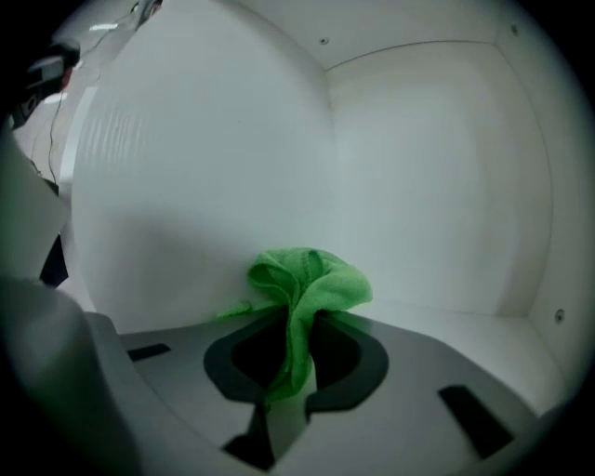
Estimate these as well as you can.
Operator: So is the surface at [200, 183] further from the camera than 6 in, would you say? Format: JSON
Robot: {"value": false}
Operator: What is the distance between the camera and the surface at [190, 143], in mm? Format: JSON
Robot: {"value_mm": 66}
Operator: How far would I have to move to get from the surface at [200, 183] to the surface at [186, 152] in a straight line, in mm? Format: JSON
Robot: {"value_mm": 23}
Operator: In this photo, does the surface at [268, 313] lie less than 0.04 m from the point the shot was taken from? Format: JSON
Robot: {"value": false}
